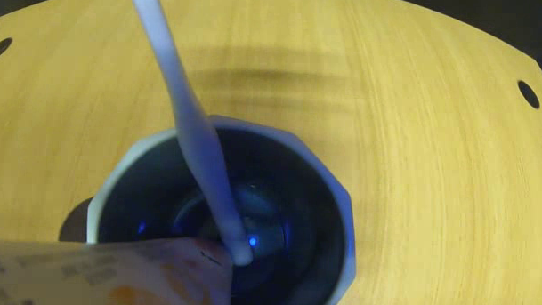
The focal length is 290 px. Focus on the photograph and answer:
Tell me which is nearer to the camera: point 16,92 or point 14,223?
point 14,223

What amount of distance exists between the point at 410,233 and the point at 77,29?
0.428 meters

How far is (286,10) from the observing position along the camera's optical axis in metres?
0.295

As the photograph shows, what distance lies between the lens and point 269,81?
24.6 centimetres

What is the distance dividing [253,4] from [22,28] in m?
0.360

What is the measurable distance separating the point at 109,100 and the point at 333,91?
0.641 ft

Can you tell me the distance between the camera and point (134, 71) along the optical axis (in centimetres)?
24.7

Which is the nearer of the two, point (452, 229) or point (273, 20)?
point (452, 229)

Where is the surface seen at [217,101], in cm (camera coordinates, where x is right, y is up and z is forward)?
(-4.1, 4.8, 23.4)

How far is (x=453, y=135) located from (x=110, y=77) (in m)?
0.328

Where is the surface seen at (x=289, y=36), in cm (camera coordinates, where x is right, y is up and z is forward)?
(2.3, 13.2, 27.4)

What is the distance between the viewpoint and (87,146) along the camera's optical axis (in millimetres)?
211

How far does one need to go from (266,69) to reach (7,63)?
349 mm

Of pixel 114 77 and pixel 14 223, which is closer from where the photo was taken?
pixel 14 223

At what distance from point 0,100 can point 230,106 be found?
28.4 cm

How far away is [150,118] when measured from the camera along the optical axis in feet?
0.736

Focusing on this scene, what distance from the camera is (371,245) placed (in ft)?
0.634

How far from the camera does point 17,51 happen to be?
0.900ft

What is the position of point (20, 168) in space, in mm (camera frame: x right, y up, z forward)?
(-226, -4, 198)

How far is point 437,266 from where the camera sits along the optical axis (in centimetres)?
19.1

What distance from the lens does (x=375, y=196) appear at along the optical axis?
0.690 feet
